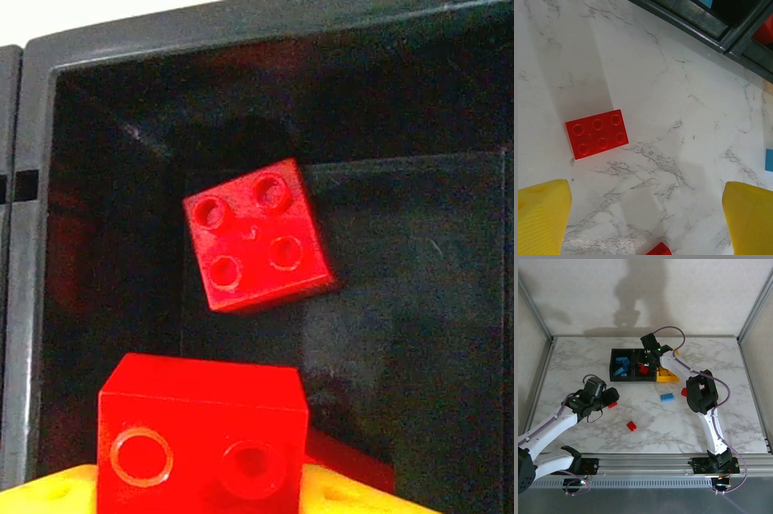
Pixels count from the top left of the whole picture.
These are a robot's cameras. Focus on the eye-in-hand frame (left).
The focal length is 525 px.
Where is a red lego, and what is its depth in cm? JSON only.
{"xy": [198, 488], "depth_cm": 7.7}
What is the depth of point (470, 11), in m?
0.087
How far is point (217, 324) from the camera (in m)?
0.175
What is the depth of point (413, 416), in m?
0.152
